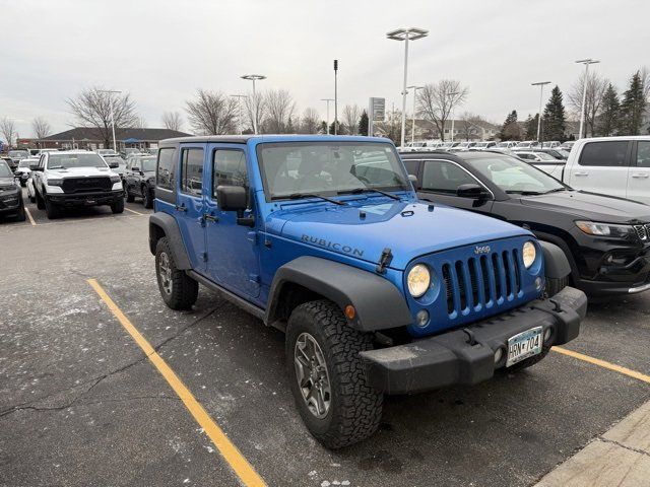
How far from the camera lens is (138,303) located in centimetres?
567

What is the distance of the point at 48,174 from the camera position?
1270cm

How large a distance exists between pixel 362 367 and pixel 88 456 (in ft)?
5.81

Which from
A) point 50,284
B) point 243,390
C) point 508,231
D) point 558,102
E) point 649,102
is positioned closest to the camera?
point 508,231

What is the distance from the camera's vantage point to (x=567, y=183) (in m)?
8.08

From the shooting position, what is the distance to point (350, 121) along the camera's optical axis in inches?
2761

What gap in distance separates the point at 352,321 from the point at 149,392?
201cm

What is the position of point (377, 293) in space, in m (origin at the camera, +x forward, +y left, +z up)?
(2.46, -0.28, -0.26)

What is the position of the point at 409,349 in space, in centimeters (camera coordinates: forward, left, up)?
(246, -44, -56)

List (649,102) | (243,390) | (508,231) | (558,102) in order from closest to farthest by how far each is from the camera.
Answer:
(508,231)
(243,390)
(649,102)
(558,102)

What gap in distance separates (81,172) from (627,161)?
499 inches

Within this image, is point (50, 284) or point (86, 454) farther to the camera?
point (50, 284)

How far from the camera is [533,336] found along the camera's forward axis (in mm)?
2775

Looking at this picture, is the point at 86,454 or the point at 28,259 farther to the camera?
the point at 28,259

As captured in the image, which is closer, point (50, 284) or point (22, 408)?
point (22, 408)

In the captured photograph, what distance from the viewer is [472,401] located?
3381mm

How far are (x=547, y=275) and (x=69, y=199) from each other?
12551mm

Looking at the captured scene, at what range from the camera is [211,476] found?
2645mm

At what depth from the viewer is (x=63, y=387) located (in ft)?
12.1

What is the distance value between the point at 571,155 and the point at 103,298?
783 cm

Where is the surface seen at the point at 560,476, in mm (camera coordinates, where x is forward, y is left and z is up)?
(2576, -1293, -1282)

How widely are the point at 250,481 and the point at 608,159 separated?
774 centimetres

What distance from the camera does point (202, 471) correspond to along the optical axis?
269cm
